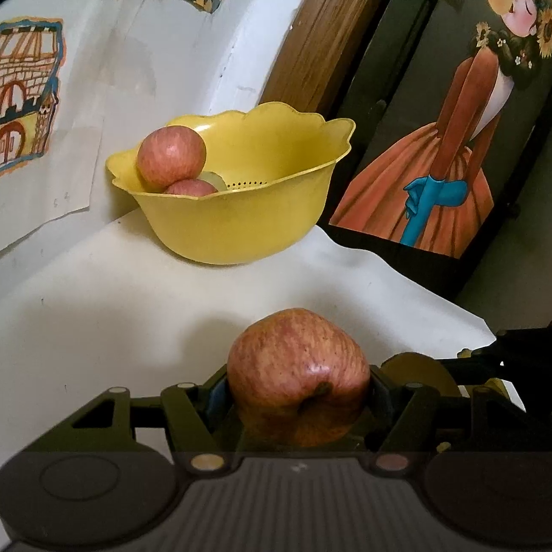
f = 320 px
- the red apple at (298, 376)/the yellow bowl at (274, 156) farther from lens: yellow bowl
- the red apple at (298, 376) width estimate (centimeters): 5.7
